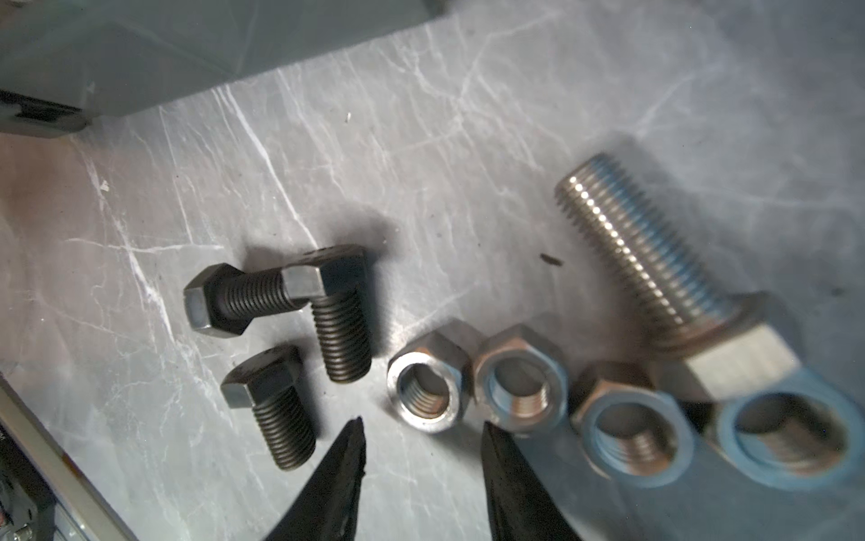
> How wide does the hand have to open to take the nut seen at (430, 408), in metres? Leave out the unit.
0.027
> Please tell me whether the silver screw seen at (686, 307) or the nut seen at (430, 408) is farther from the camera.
nut
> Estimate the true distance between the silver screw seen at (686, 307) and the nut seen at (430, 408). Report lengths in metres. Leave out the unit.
0.069
